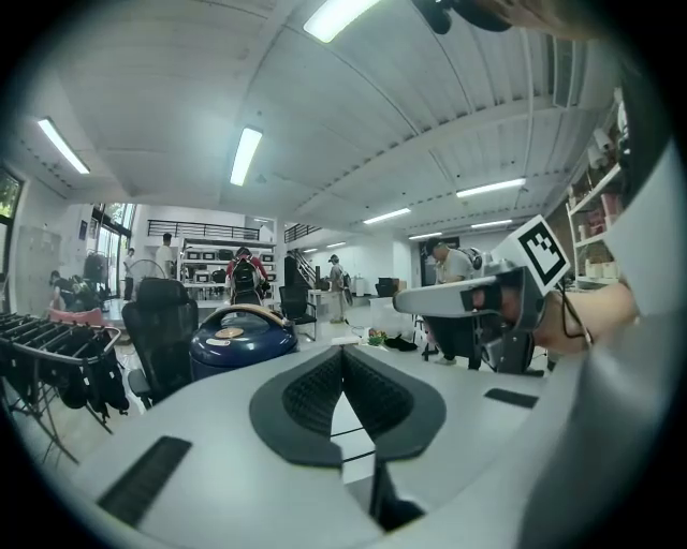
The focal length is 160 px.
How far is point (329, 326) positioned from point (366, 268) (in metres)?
2.862

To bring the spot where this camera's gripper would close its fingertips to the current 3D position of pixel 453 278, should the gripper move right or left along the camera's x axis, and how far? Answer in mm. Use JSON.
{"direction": "right", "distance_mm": 1112}

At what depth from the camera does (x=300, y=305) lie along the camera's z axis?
2.824 metres

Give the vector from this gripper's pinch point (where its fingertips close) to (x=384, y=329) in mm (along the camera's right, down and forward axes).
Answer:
(442, 587, 1500)

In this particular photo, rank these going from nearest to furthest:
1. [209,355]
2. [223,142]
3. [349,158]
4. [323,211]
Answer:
[209,355] < [223,142] < [349,158] < [323,211]

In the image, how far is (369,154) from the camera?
2071 millimetres

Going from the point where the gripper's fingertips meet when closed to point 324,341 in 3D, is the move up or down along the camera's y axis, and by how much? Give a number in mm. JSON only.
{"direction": "down", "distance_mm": 1216}

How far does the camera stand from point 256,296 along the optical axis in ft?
6.162

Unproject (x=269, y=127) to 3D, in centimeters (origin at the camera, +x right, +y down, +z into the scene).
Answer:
(-83.8, -166.0, 143.0)

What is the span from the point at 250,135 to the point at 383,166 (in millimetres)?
1805

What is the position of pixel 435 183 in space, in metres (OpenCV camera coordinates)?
(1.835, -1.679, 2.712)

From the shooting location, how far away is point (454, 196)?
10.154ft

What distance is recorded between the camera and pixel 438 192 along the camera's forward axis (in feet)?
9.940

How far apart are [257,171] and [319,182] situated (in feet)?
3.686

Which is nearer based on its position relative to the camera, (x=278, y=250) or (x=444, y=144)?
(x=444, y=144)

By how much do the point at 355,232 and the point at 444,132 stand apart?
3.834m

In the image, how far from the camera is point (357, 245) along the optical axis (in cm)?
584.8

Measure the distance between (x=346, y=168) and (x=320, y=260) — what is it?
176.91 inches

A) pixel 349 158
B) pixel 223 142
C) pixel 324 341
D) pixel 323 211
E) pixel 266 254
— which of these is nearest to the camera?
pixel 223 142

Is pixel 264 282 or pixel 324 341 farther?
pixel 324 341

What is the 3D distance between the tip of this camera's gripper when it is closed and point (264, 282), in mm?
2197

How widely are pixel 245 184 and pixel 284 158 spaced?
42.99 inches

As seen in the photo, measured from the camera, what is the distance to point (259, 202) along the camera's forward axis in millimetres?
3327

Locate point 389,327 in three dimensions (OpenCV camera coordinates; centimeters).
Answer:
(49.7, 61.9, 161.3)

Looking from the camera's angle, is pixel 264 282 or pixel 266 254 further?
pixel 266 254

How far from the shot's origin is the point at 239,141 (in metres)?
1.236

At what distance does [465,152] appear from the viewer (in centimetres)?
173.9
